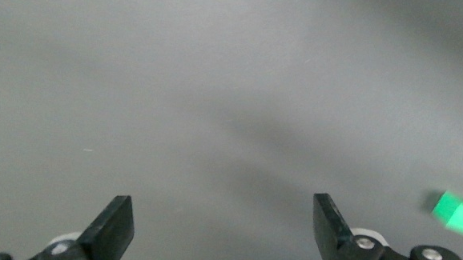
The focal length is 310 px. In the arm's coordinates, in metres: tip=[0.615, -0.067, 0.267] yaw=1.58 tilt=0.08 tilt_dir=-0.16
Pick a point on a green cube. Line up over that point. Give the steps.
Green cube: pixel (458, 212)
Spot straight below the gripper: (239, 108)
Error right in the picture ≈ 0.309 m
Error up in the picture ≈ -0.149 m
Picture right, in the arm's axes = (cos(yaw), sin(yaw)) = (cos(1.58), sin(1.58)) = (-0.009, 1.000)
Picture up, in the arm's axes = (-sin(yaw), cos(yaw)) = (-1.000, -0.009)
Move = error right * picture right + error up * picture up = 0.309 * (-0.009, 1.000) + (-0.149) * (-1.000, -0.009) = (0.146, 0.310) m
Goal = tip + move = (0.615, -0.067) + (0.146, 0.310) = (0.761, 0.243) m
Distance to move = sqrt(0.146^2 + 0.310^2) = 0.343 m
Lined up before the move (within 0.02 m)? 0.343 >= 0.02, so no
